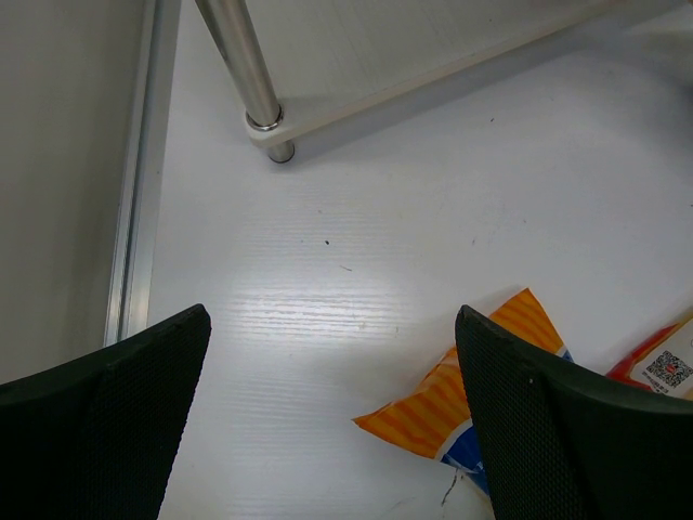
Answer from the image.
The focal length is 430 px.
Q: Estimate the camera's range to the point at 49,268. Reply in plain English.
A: In camera coordinates, the point at 49,268 has a depth of 0.379 meters.
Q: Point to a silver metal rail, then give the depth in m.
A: 135,195, 0.399 meters
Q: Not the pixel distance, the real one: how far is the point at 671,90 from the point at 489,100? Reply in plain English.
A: The actual distance between the point at 671,90 and the point at 489,100 is close to 0.173 meters.
